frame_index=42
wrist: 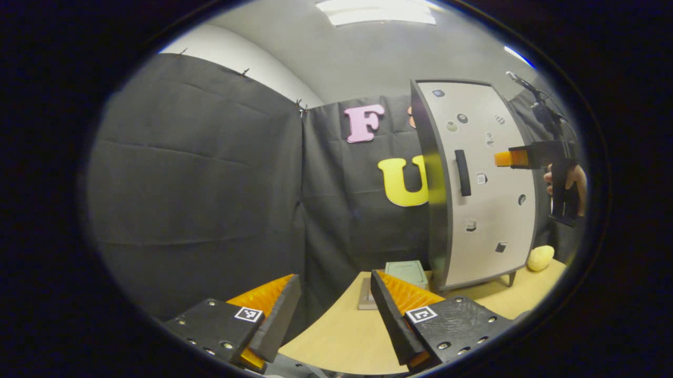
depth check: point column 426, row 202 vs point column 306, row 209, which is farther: Point column 306, row 209.
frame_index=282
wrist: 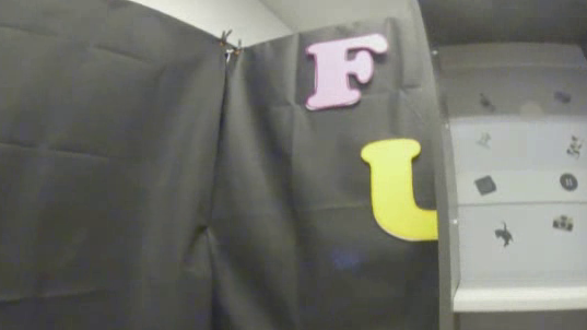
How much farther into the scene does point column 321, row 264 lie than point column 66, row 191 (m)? 0.168 metres.
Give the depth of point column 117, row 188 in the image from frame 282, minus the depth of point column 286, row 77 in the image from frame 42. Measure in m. -0.749 metres.
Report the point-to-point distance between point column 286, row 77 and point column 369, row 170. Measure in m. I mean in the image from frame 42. 1.833 metres.
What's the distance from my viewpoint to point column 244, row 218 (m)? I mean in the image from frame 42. 0.764 metres.
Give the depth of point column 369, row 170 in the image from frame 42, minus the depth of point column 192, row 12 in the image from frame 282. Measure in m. -0.740 metres.
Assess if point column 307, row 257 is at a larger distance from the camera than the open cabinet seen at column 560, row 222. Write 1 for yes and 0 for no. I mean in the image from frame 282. 1
